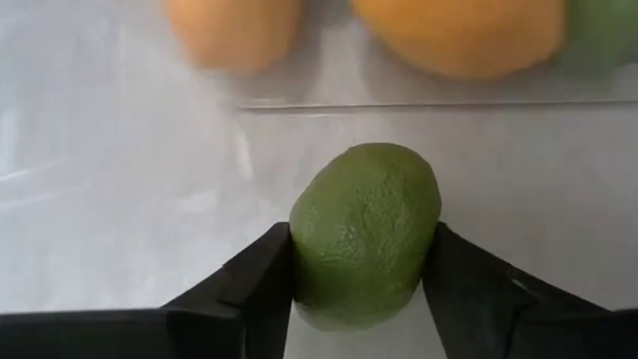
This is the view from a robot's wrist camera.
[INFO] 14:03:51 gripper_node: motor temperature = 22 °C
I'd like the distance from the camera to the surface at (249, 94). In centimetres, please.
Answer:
16.9cm
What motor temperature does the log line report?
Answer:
22 °C
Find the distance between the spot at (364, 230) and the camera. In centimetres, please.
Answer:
8.6cm
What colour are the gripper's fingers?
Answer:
Black
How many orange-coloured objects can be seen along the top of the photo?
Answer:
Two
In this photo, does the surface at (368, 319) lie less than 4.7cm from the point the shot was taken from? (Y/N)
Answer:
N
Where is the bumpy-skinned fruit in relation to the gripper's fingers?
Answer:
It is between the two gripper fingers.
